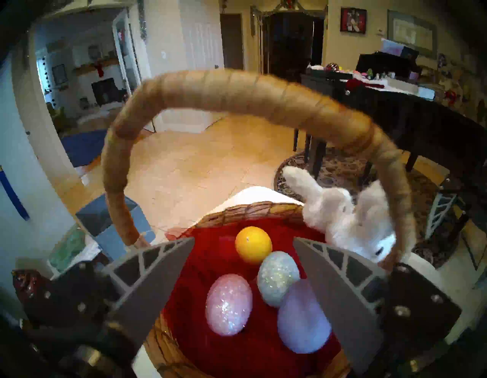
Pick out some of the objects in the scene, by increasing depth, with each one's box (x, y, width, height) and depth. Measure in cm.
purple egg: [278, 279, 53, 75]; 11.3 cm
wicker basket: [144, 201, 205, 177]; 12.2 cm
white plush bunny: [283, 166, 112, 96]; 12.8 cm
pink glitter egg: [206, 274, 46, 62]; 13.5 cm
light blue glitter egg: [257, 251, 43, 57]; 15.7 cm
yellow ball: [235, 226, 37, 38]; 18.9 cm
blue box: [76, 194, 79, 66]; 119.0 cm
round patterned rug: [274, 147, 182, 121]; 189.5 cm
blue rug: [61, 130, 46, 37]; 277.4 cm
framed picture: [88, 45, 14, 17]; 310.6 cm

